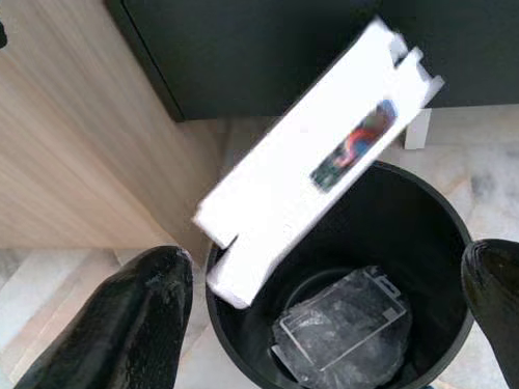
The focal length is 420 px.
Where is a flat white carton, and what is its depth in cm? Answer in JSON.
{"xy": [315, 167], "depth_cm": 42.7}
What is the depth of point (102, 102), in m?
0.488
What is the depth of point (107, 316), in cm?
6.6
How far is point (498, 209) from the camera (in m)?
0.727
